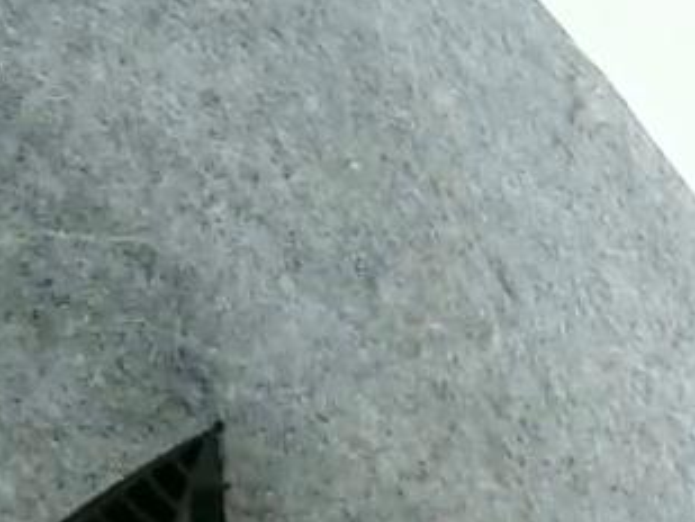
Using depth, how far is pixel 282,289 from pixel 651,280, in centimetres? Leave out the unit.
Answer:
22.7
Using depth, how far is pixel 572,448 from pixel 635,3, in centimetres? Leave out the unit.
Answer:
20.1
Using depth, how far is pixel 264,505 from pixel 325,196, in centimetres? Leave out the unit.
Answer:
10.0
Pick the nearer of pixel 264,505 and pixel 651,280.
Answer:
pixel 264,505
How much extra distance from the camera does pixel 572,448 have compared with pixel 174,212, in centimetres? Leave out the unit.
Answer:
9.4
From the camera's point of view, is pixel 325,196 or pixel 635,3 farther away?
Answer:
pixel 635,3
